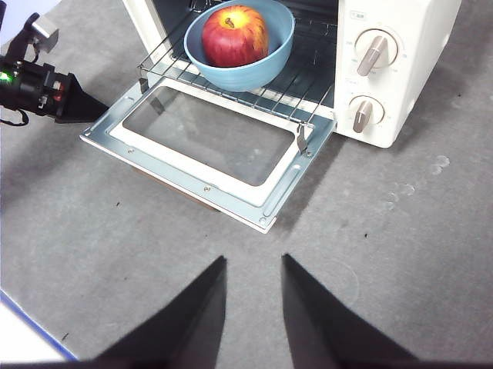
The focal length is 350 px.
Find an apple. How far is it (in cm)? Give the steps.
Pixel: (235, 34)
Edges: (203, 42), (266, 29)
Apparent span = sqrt((266 - 203)^2 + (42 - 29)^2) = 64 px
True span: about 6.8 cm
Depth = focal length * true span / apparent span = 350 * 6.8 / 64 = 37.2 cm
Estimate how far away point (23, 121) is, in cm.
54.8
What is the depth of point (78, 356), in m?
0.35
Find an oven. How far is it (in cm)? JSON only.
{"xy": [235, 150], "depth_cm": 46.2}
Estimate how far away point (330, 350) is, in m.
0.07
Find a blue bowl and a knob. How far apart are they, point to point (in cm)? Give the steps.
Blue bowl: pixel (252, 76), depth: about 36.0 cm
Knob: pixel (375, 48), depth: about 28.2 cm
Difference across the image: about 10.0 cm
Depth difference = 36.0 - 28.2 = 7.8 cm
Total distance = sqrt(difference across the image^2 + depth difference^2) = sqrt(10.0^2 + 7.8^2) = 12.7 cm
